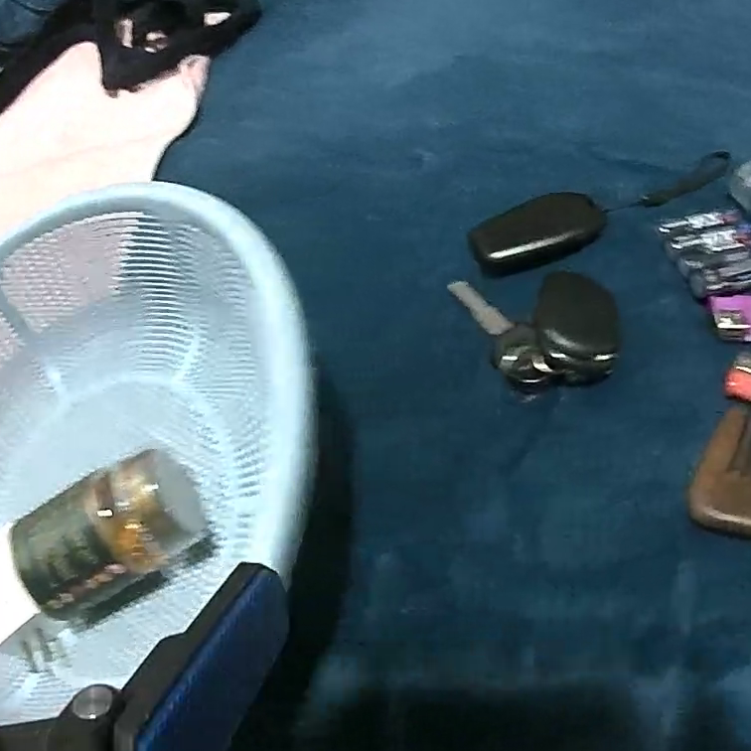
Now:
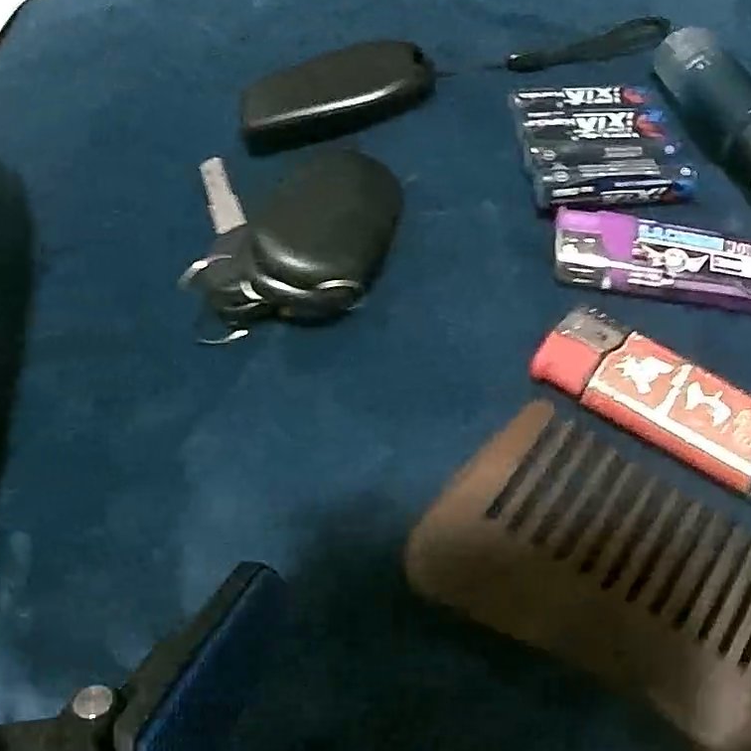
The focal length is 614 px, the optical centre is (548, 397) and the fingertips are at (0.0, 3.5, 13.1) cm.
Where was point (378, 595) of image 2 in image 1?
[675, 530]
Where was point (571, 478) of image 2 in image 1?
out of view
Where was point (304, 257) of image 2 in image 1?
[579, 342]
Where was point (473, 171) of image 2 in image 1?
[647, 279]
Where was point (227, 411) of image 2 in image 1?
[546, 445]
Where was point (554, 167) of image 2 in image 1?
[705, 272]
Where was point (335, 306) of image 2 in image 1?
[601, 372]
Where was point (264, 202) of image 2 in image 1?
[535, 310]
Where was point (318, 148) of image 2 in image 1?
[540, 271]
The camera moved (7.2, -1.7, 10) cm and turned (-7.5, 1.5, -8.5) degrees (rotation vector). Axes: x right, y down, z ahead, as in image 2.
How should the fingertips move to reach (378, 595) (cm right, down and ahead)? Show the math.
In image 1: (675, 530)
Lens distortion: large, but it has little effect on this depth
Corrected for the turn = (675, 530) rotated by (7.5, -1.5, 8.5) degrees = (641, 463)
Disparity in x = 641 − 378 = 263 px
Pixels from centre = 641 − 548 = 93 px
Depth = (focal length × move right − pixels from centre × move ahead) ÷ disparity = (614 × 7.2 − 93 × 10) ÷ 263 = (4420.8 − 930) ÷ 263 = 3490.8 ÷ 263 = 13.3 cm
Right of the camera ≈ -3.9 cm
Down from the camera ≈ 4.6 cm
Offset = (right, down, depth) − fingertips = (-3.9, 4.6, 13.3) − (0.0, 3.5, 13.1) = (-3.9, 1.1, 0.2) cm
Would closing now pinch that exact spot? maybe
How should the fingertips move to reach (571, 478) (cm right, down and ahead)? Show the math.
In image 1: out of view, so can't triangulate
Depth by eye ≈ 13.6 cm
Right of the camera = (x − centre x) × depth ÷ focal length = (571 − 548) × 13.6 ÷ 614 = 0.5 cm
Down from the camera = (y − centre y) × depth ÷ focal length = (478 − 397) × 13.6 ÷ 614 = 1.8 cm
Offset = (right, down, depth) − fingertips = (0.5, 1.8, 13.6) − (0.0, 3.5, 13.1) = (0.5, -1.7, 0.5) cm
Would closing now pinch that exact spot? maybe
